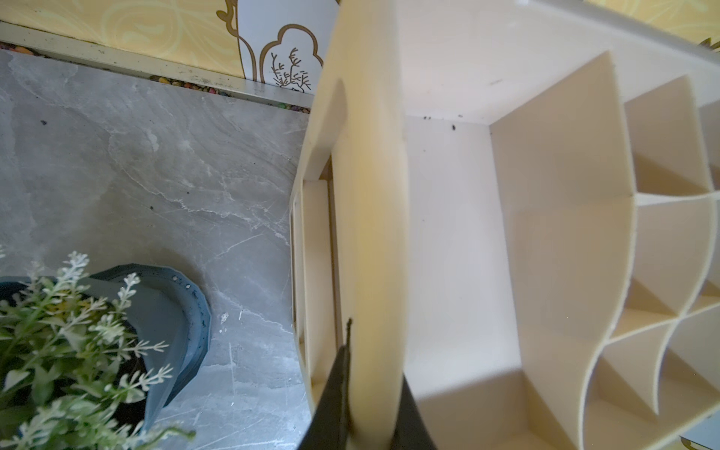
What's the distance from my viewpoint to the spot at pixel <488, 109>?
The depth is 14.4 centimeters.
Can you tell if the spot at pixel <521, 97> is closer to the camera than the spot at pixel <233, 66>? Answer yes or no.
yes
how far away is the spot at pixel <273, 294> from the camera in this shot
The spot at pixel <273, 294> sits about 30.0 centimeters away.
